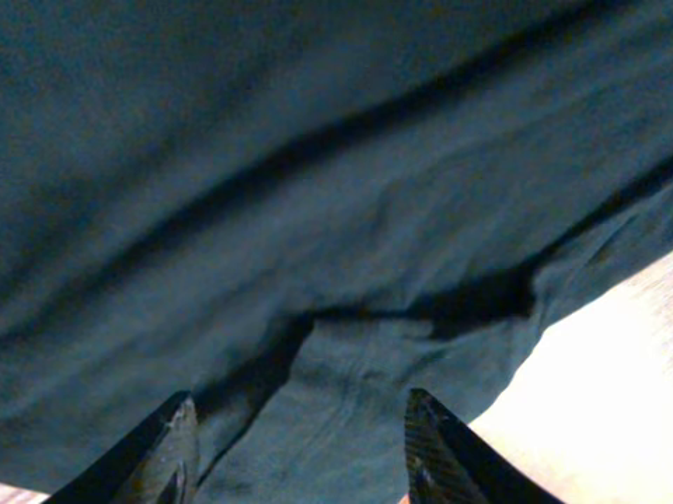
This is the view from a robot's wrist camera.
Which one is farther, camera-wise: point column 645, row 114 or point column 168, row 213? Reply in plain English. Answer: Between point column 645, row 114 and point column 168, row 213, the greater distance from the camera belongs to point column 645, row 114.
Tell me which of point column 288, row 339 and point column 53, row 44 is more distant from the lens. Reply in plain English. Answer: From the camera's viewpoint, the farther of point column 288, row 339 and point column 53, row 44 is point column 288, row 339.
How far is point column 396, row 72 located from point column 530, row 298? A rough figure will do. Reply in plain English. Answer: Going straight from point column 396, row 72 to point column 530, row 298 covers 109 millimetres.
Report the depth value at point column 149, row 84. A rough figure will do. Reply in plain English. Answer: The estimated depth of point column 149, row 84 from the camera is 133 millimetres.
Say the depth of point column 396, row 72. A rough figure will do. Reply in plain English. Answer: In camera coordinates, point column 396, row 72 has a depth of 160 millimetres.
Report the point-to-point distance between point column 288, row 339 and point column 645, row 114. A rough figure will do. Reply in plain English. Answer: The distance from point column 288, row 339 to point column 645, row 114 is 178 millimetres.
